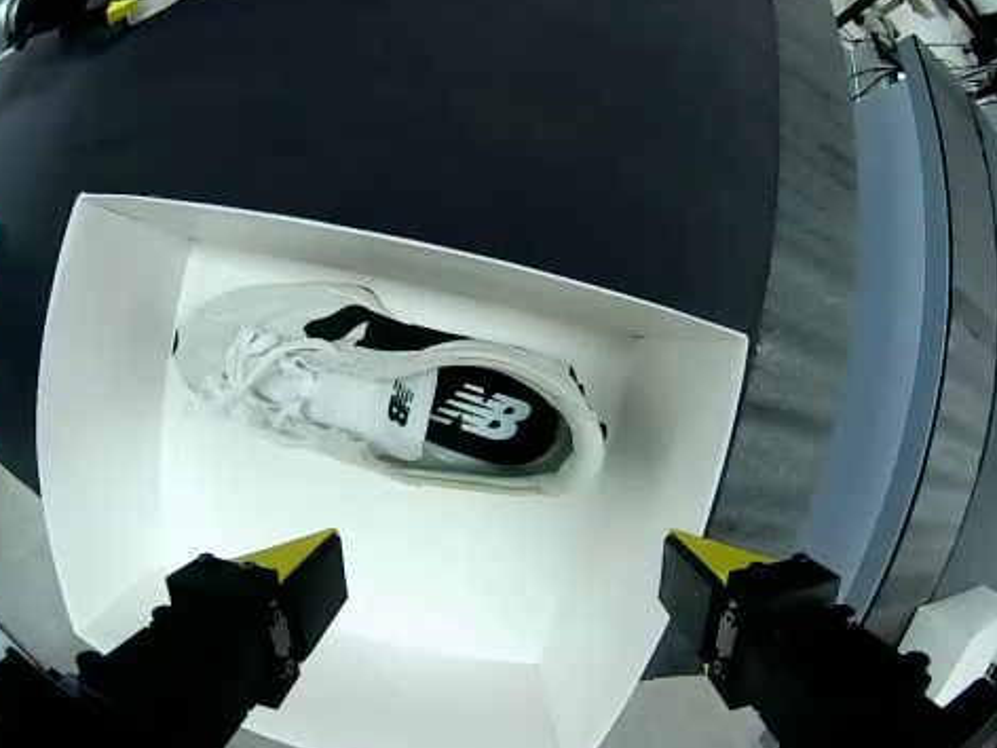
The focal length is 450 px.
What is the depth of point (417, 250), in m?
0.182
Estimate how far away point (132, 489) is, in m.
0.259
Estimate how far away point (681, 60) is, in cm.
31.9
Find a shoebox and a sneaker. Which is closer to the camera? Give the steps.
Shoebox: at (482, 656), depth ≈ 33.2 cm
Sneaker: at (309, 364), depth ≈ 22.6 cm
Depths: 22.6 < 33.2
Closer: sneaker
